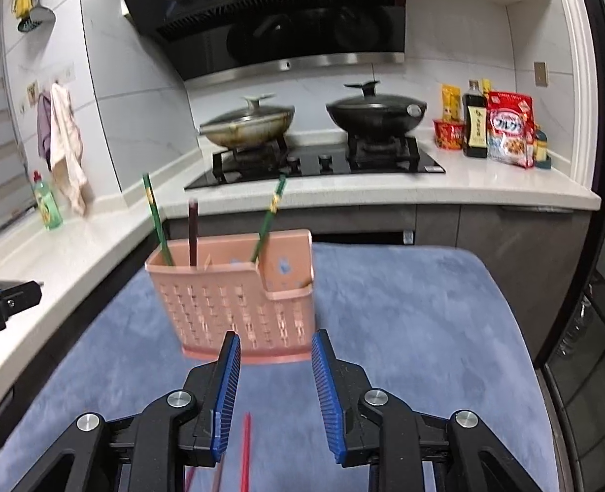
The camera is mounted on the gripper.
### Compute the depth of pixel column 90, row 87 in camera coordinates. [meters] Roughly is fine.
0.63 m

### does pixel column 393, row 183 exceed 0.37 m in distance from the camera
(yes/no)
yes

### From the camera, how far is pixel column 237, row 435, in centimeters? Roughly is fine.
27 cm

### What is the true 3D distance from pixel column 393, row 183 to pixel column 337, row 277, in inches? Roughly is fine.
13 in

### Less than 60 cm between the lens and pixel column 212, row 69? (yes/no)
no

